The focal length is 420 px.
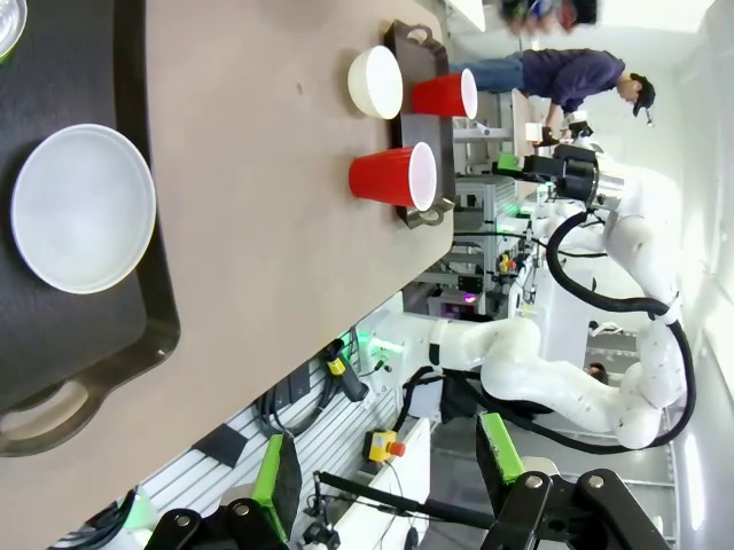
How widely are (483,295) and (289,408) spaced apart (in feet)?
7.920

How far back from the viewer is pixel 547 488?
0.272ft

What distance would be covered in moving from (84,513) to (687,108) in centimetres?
493.7

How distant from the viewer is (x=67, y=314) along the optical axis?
260 millimetres

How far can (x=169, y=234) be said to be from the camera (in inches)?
13.62

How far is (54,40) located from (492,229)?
273.2cm

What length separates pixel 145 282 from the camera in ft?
1.053

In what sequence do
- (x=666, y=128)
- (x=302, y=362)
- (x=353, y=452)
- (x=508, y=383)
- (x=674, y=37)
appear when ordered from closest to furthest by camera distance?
1. (x=302, y=362)
2. (x=508, y=383)
3. (x=353, y=452)
4. (x=674, y=37)
5. (x=666, y=128)

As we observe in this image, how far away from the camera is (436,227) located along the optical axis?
93.9cm

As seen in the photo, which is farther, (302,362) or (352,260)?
(352,260)

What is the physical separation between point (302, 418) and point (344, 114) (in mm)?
579

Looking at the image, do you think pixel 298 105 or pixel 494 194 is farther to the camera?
pixel 494 194

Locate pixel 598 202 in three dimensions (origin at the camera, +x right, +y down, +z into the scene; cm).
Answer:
(37.6, -12.9, 59.7)

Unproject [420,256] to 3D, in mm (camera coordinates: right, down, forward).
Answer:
(114, -53, 875)

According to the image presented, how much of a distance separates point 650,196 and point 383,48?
0.492m

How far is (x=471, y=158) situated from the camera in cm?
364.2

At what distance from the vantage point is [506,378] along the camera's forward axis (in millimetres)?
808

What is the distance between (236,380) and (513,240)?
8.909ft

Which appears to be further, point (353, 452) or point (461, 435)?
point (461, 435)

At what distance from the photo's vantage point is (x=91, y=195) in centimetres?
26.7

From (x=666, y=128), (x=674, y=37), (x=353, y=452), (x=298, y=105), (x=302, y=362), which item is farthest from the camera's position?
(x=666, y=128)

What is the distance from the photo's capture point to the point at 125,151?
26.3 cm

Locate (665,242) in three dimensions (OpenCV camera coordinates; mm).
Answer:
(469, -61, 532)
